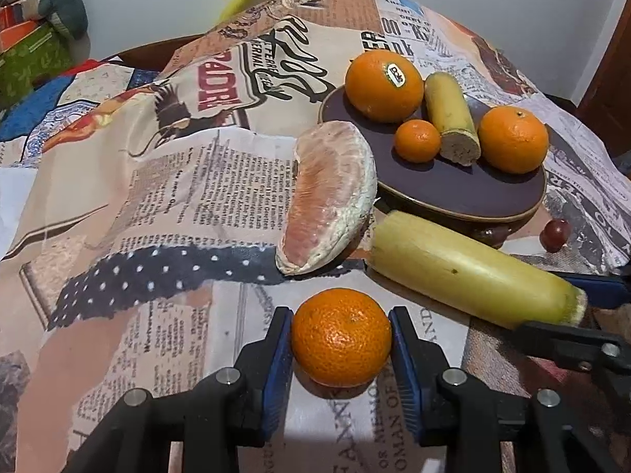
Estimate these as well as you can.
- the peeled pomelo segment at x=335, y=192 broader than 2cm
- Yes
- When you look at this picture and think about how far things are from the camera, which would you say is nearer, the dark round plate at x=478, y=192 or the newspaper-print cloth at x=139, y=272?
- The newspaper-print cloth
